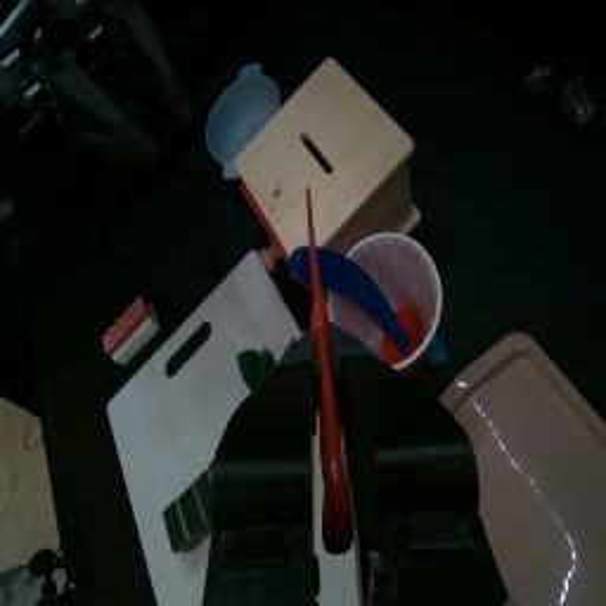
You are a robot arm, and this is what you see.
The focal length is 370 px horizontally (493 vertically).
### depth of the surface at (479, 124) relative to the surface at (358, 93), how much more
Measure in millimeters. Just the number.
69

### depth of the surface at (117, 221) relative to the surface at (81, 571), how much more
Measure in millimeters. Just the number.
172

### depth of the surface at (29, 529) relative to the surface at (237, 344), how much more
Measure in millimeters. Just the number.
877

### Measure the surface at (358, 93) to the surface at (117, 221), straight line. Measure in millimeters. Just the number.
455

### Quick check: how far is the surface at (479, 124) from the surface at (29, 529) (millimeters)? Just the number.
1728

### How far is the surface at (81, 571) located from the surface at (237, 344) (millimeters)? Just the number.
290

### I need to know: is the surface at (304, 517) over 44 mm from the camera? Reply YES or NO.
YES

